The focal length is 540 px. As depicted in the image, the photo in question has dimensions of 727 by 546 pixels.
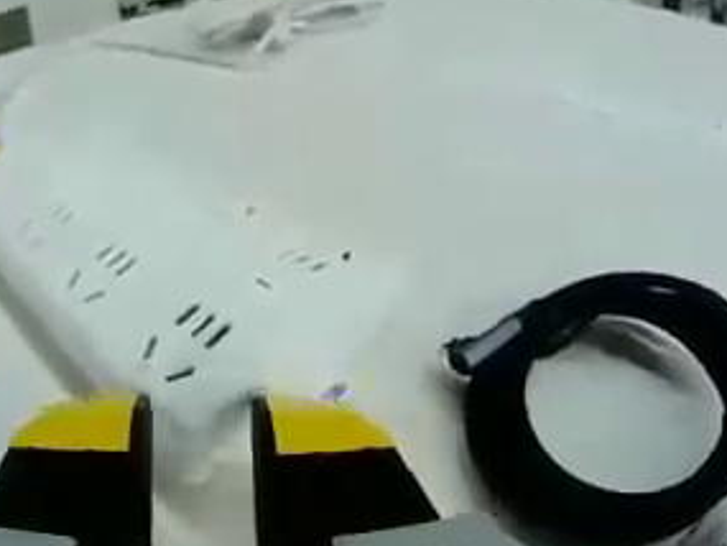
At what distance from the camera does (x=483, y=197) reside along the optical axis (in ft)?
0.86

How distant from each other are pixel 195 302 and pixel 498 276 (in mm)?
122

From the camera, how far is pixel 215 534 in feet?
0.41

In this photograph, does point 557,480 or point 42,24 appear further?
point 42,24

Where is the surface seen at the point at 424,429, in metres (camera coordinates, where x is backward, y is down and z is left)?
(-0.157, 0.047, -0.020)

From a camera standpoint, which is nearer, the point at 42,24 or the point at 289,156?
the point at 289,156

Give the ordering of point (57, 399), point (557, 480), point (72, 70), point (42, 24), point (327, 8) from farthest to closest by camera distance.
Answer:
point (42, 24) > point (327, 8) > point (72, 70) > point (57, 399) > point (557, 480)

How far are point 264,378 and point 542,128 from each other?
26.6 centimetres

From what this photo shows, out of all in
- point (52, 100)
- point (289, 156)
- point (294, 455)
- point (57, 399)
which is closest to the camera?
point (294, 455)

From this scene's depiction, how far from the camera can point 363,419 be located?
10.4 centimetres

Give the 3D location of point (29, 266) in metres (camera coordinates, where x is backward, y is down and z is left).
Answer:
(-0.167, 0.002, 0.118)

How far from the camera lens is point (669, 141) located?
324 millimetres

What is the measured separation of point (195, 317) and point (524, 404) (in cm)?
9.5

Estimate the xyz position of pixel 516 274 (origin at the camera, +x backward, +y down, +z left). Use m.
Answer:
(-0.216, 0.003, -0.063)

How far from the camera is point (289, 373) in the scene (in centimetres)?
14.3

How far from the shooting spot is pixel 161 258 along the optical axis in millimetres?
162

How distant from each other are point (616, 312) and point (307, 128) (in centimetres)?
21.9

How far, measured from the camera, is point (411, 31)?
0.53 metres

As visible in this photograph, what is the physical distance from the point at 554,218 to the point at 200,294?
6.80 inches

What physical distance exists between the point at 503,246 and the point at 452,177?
0.06 metres

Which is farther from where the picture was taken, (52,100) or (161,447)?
(52,100)

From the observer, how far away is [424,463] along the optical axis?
0.487 feet

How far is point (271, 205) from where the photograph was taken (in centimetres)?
25.0
